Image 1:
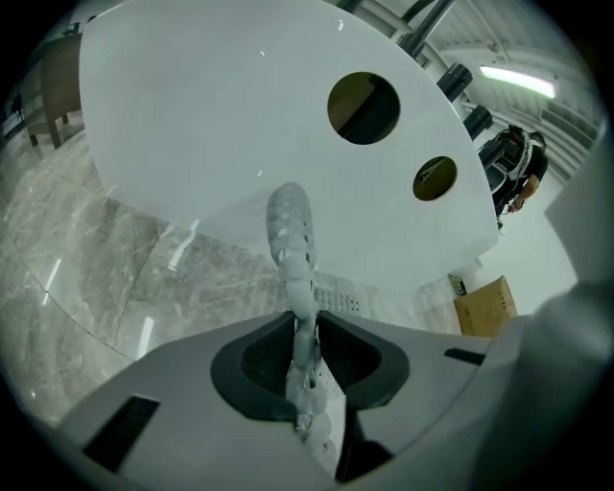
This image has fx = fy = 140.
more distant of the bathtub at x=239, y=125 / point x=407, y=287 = point x=407, y=287
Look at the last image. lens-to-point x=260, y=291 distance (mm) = 403
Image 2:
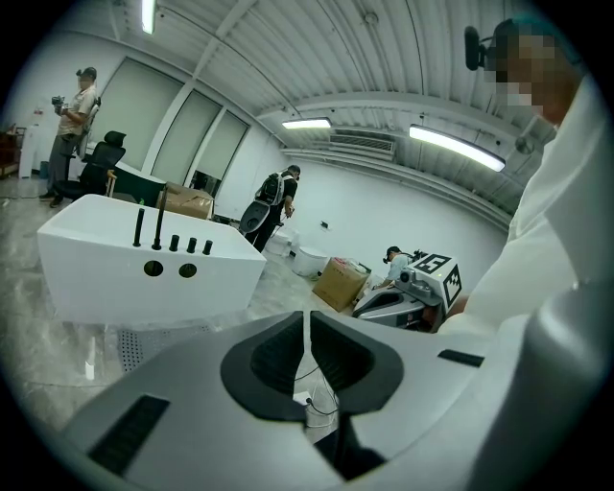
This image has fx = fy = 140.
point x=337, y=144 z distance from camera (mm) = 2517
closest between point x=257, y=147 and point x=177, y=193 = point x=177, y=193
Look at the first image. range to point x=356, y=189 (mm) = 264
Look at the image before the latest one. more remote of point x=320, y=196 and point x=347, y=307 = point x=347, y=307
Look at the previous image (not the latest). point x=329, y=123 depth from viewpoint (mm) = 176
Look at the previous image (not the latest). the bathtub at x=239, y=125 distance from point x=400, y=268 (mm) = 644
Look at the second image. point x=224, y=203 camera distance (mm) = 3378
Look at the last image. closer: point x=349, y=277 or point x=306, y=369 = point x=306, y=369
